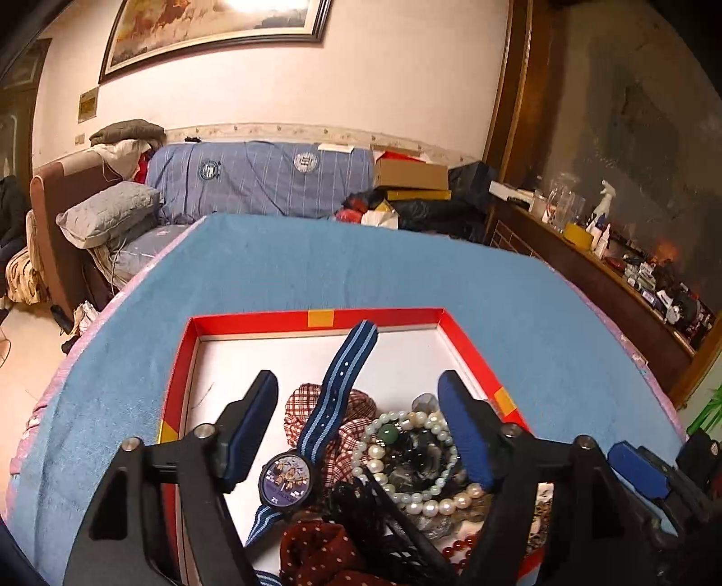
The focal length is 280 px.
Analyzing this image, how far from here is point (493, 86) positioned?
4.110 ft

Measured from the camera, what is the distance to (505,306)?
39.2cm

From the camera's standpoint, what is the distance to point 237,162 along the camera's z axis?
4.265ft

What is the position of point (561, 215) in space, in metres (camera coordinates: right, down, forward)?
(0.695, -0.297, 0.729)

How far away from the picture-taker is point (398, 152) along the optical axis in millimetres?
1499

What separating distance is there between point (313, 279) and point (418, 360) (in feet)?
0.59

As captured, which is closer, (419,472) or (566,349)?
(419,472)

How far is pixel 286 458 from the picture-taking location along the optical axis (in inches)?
5.64

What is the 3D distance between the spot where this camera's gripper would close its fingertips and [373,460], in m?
0.05

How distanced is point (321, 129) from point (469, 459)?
70.19 inches

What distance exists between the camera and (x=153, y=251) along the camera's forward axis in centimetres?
102.7

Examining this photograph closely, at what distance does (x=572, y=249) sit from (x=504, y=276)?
0.43 metres

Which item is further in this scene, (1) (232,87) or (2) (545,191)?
(1) (232,87)

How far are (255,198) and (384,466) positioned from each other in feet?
4.90

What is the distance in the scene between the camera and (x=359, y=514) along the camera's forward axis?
0.10 metres

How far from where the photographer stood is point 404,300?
359 millimetres

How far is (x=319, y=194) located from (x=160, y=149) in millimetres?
1169

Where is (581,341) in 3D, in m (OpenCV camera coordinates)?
(0.373, 0.067, 0.349)

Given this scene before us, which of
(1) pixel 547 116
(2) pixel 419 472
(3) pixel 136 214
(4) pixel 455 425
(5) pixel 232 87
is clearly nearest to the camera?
(4) pixel 455 425

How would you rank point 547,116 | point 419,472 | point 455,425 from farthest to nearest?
point 547,116
point 419,472
point 455,425

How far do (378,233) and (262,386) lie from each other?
1.585 ft

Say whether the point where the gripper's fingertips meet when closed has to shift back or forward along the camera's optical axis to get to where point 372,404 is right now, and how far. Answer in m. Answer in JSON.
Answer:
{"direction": "forward", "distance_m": 0.052}

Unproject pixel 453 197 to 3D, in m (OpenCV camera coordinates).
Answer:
(0.495, -0.549, 1.325)

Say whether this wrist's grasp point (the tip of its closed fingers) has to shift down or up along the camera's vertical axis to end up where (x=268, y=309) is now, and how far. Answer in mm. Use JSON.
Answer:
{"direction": "up", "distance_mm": 26}

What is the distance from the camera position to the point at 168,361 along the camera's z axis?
8.06 inches

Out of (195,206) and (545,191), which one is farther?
(195,206)

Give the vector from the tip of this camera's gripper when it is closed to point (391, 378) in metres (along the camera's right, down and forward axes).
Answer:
(0.029, 0.033, 0.107)
